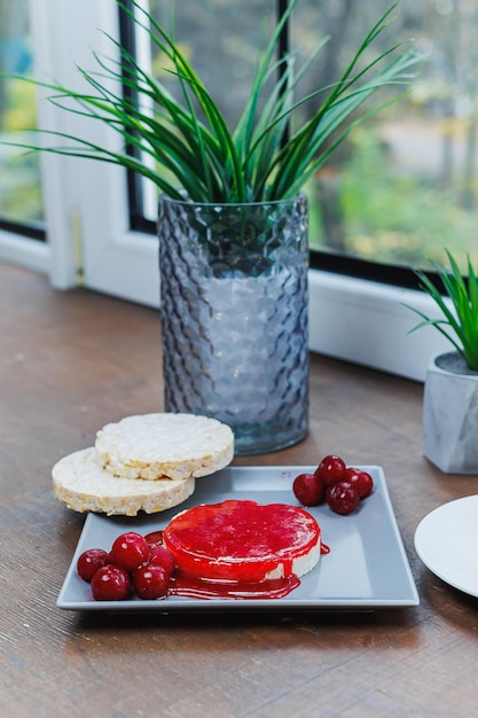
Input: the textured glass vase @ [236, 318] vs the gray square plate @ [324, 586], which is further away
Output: The textured glass vase
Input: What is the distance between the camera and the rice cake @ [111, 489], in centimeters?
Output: Approximately 96.8 cm
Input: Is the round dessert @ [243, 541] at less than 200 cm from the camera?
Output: Yes
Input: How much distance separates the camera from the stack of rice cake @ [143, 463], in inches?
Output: Approximately 38.2 in
